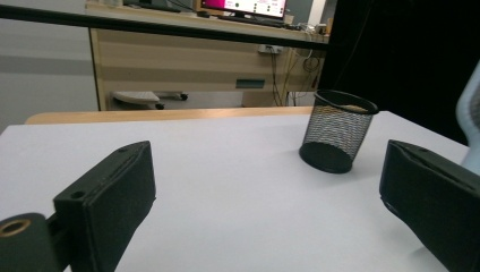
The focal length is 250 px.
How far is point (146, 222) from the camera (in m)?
0.23
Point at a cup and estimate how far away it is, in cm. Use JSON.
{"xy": [342, 115], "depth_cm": 31.5}
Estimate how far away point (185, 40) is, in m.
1.35
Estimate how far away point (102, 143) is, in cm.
33.5
